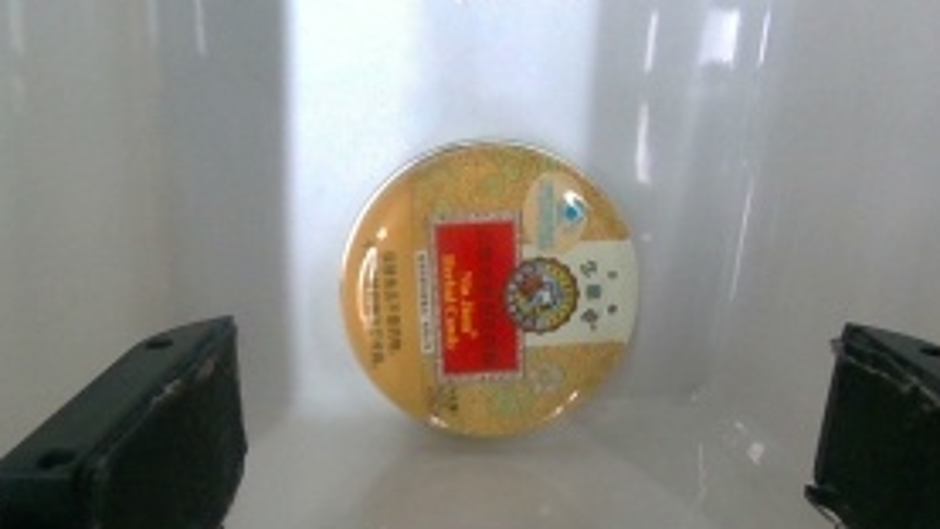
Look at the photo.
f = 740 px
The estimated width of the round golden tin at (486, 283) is 6.8 cm.
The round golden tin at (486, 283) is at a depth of 17.2 cm.
